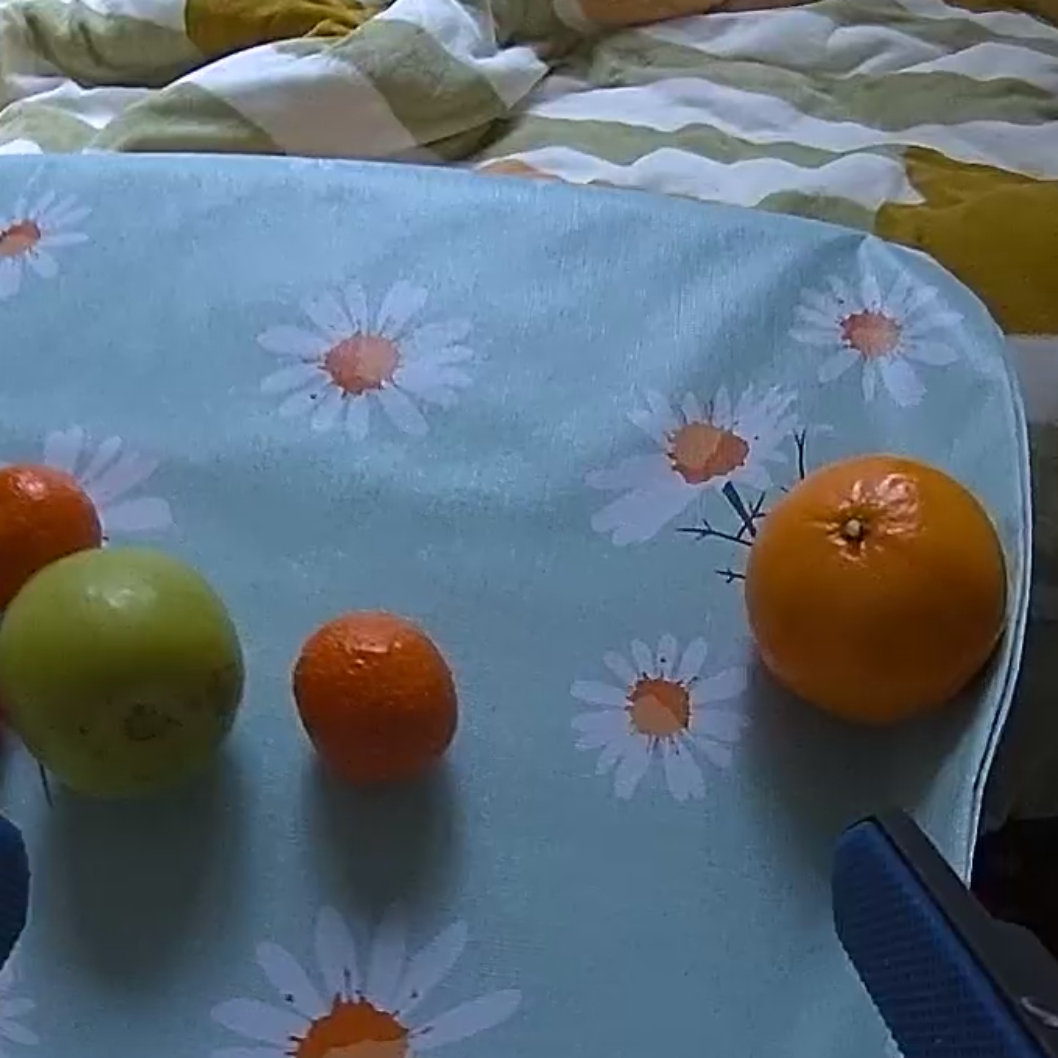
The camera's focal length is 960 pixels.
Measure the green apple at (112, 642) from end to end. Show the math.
True span: about 5.1 cm
Opposite edges: (89, 550), (150, 792)
Apparent span = sqrt((150 - 89)^2 + (792 - 550)^2) = 250 px
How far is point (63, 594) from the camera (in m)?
0.184
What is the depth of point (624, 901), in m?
0.190
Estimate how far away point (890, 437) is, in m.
0.242
